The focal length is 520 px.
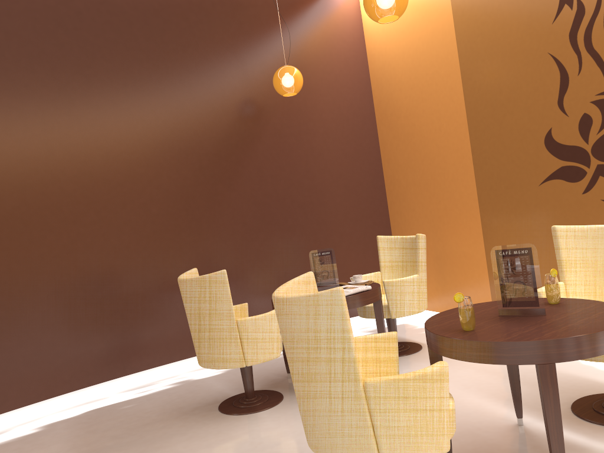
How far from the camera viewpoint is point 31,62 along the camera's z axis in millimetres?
4430

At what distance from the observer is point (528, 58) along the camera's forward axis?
4058 millimetres

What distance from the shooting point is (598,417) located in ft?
9.09

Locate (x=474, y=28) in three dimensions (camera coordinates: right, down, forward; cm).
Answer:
(149, -172, 453)

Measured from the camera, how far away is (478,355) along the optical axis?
2.13 meters

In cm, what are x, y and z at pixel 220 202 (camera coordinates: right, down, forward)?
(-82, -25, 531)

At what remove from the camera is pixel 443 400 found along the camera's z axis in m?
1.89

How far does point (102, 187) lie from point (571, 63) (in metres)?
3.93

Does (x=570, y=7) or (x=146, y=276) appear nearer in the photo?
(x=570, y=7)

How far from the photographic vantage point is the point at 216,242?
5.26 metres

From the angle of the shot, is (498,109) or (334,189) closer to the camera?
(498,109)

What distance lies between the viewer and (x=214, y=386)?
172 inches

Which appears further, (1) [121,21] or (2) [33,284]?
(1) [121,21]

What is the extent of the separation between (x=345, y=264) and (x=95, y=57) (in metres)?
3.29

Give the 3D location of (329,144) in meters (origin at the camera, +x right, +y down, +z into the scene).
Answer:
(0.31, -0.92, 5.90)

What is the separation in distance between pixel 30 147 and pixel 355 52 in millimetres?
3628

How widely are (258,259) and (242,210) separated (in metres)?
0.54

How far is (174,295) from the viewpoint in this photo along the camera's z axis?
5.01 metres

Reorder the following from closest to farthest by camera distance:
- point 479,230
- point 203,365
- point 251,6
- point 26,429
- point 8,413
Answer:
point 203,365 → point 26,429 → point 8,413 → point 479,230 → point 251,6

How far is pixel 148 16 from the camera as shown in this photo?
506 cm

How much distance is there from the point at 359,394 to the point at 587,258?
2.05 meters

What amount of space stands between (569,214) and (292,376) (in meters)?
2.81

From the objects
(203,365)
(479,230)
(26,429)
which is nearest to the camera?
(203,365)
